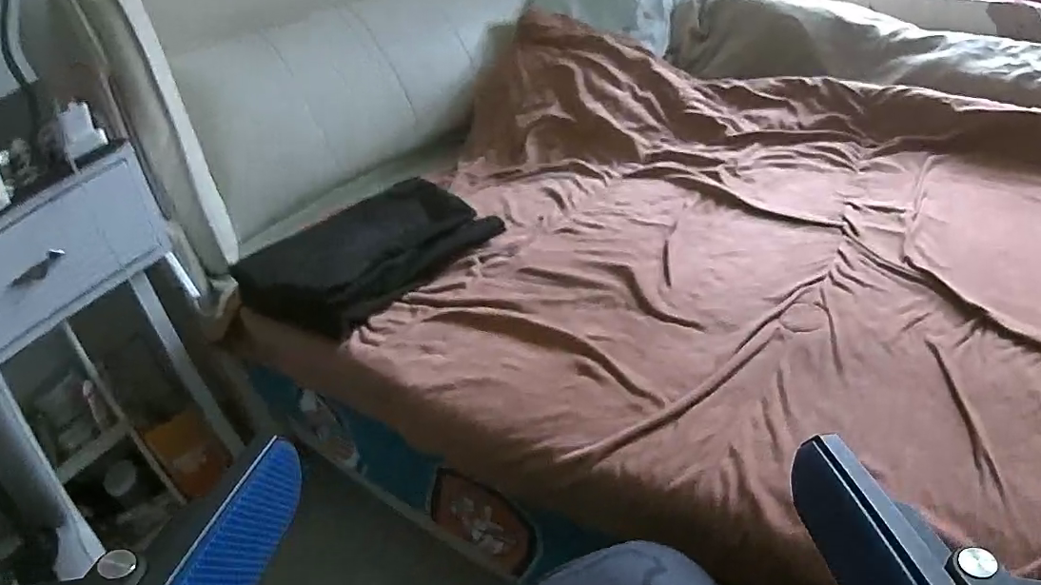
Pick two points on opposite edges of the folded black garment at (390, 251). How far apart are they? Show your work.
Actual size ≈ 33.0 cm
Endpoints: (261, 313), (476, 211)
Size in pixels = √((476 - 261)² + (313 - 211)²) = 238 px
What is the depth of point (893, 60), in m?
0.847
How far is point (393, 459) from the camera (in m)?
0.652
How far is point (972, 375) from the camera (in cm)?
39.6
